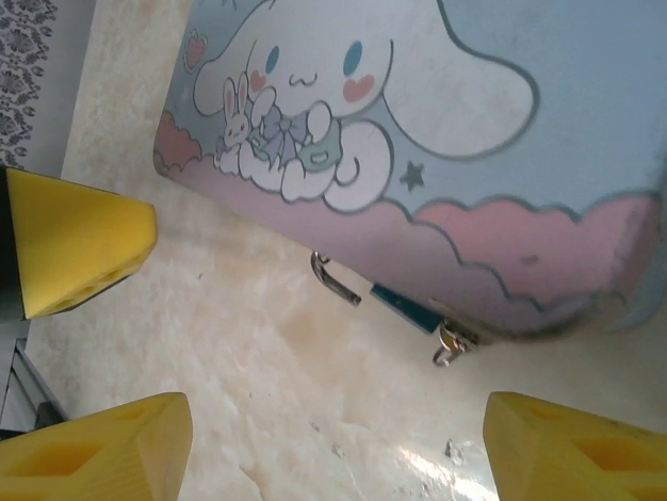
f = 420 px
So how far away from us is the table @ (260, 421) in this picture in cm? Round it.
about 22 cm
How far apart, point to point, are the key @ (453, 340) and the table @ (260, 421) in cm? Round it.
about 12 cm
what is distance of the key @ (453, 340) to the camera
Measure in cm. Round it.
about 15 cm
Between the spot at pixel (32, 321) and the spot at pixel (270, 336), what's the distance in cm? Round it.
about 53 cm
